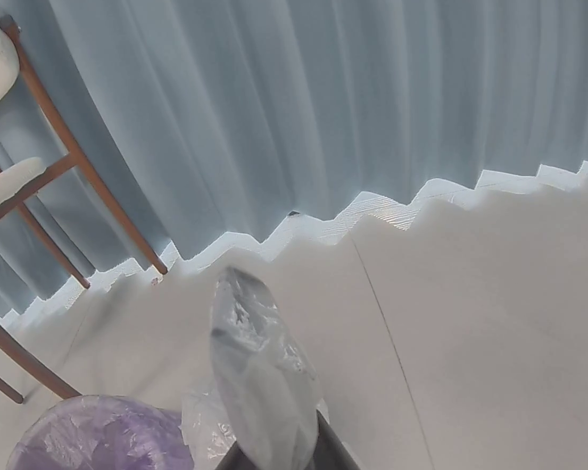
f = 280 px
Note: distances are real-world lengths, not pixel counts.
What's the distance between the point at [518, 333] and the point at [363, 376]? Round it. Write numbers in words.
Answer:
twenty-seven centimetres
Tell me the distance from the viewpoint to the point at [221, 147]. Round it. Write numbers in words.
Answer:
fifty-four centimetres
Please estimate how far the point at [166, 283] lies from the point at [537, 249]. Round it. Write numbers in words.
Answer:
ninety centimetres
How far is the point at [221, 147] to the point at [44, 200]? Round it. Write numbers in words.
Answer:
fifty-six centimetres
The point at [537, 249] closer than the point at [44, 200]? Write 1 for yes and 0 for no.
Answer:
1
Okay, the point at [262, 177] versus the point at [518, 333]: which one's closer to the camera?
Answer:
the point at [518, 333]
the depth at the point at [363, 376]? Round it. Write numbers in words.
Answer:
thirty-eight centimetres
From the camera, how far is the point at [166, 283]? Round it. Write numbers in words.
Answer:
seventy centimetres
